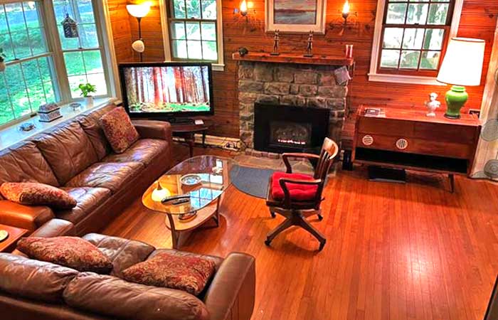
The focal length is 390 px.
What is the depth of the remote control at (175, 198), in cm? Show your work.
Edges: (161, 200), (190, 196)
Real span across the view ~ 24.0 cm
Apparent span = sqrt((190 - 161)**2 + (200 - 196)**2) = 29 px
Depth = focal length * real span / apparent span = 390 * 24.0 / 29 = 322.8 cm
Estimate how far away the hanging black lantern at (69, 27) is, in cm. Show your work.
Edges: (66, 13), (72, 38)
Real span across the view ~ 27.2 cm
Apparent span = sqrt((72 - 66)**2 + (38 - 13)**2) = 26 px
Depth = focal length * real span / apparent span = 390 * 27.2 / 26 = 408.0 cm
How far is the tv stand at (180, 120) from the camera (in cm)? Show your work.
Edges: (166, 120), (194, 120)
Real span across the view ~ 35.4 cm
Apparent span = 194 - 166 = 28 px
Depth = focal length * real span / apparent span = 390 * 35.4 / 28 = 493.1 cm
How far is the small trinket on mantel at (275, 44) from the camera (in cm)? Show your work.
Edges: (278, 30), (274, 55)
Real span across the view ~ 29.8 cm
Apparent span = sqrt((278 - 274)**2 + (55 - 30)**2) = 25 px
Depth = focal length * real span / apparent span = 390 * 29.8 / 25 = 464.9 cm
